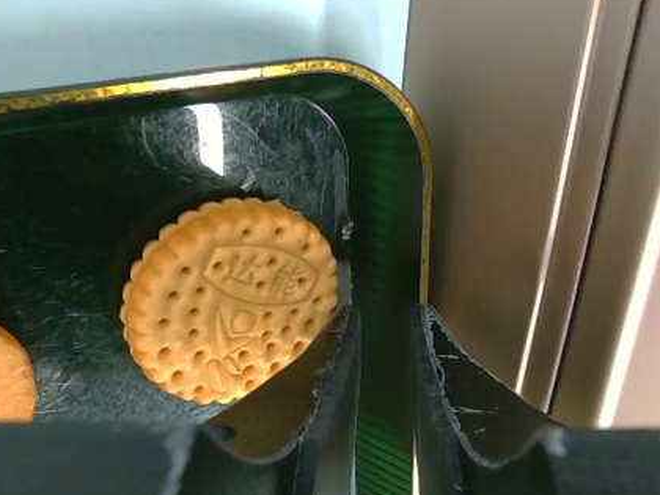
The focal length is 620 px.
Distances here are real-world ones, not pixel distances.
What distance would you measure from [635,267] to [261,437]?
7.8 cm

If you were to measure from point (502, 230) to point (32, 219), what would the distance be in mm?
92

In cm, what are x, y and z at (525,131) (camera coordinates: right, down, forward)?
(3.8, -2.3, 11.7)

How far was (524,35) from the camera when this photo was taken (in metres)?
0.11

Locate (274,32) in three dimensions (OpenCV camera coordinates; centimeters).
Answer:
(-1.2, -4.6, 13.2)

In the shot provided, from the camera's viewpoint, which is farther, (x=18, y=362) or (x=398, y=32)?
(x=398, y=32)

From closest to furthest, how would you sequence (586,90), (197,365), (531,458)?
(531,458), (586,90), (197,365)

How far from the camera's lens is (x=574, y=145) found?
10.9cm

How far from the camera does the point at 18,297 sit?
12.3 centimetres

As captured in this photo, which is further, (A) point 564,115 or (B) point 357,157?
(B) point 357,157

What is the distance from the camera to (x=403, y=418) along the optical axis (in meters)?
0.17

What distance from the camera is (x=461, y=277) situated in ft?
0.47

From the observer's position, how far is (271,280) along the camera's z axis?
0.14 m

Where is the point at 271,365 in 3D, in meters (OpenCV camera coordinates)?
(-0.014, 0.028, 0.147)

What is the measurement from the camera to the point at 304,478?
0.07 metres

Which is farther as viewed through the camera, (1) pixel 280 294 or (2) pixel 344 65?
(1) pixel 280 294

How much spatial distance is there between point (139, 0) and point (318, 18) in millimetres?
38

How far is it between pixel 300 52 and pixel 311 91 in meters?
0.01

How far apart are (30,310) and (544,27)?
0.367 feet

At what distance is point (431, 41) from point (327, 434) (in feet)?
0.30

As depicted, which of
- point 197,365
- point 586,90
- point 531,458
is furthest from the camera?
point 197,365

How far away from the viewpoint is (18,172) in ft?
0.38

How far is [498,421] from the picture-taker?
0.08 m
